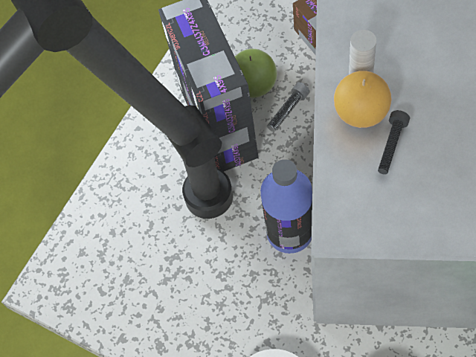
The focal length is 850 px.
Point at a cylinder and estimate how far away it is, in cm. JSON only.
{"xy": [362, 51], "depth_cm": 95.4}
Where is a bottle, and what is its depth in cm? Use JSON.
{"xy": [287, 207], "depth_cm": 106.2}
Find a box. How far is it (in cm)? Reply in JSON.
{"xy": [211, 78], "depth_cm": 108.8}
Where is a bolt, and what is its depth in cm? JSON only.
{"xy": [397, 125], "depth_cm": 97.1}
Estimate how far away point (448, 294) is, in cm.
100.5
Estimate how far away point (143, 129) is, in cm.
129.7
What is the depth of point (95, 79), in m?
2.47
